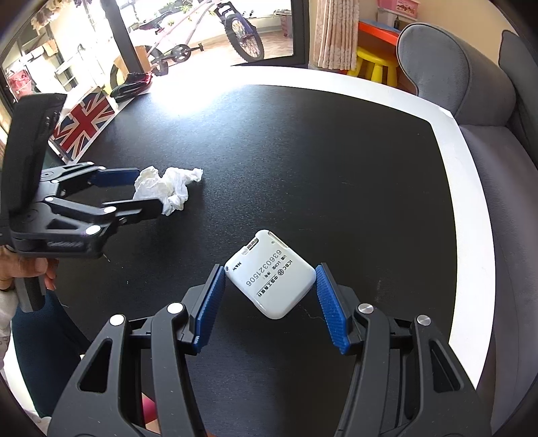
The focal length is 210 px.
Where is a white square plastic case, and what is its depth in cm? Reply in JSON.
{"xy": [269, 273], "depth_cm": 11.8}
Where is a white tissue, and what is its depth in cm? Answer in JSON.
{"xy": [168, 188], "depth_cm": 18.2}
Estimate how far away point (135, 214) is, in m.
0.14
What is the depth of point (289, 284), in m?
0.12
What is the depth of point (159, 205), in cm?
15.9
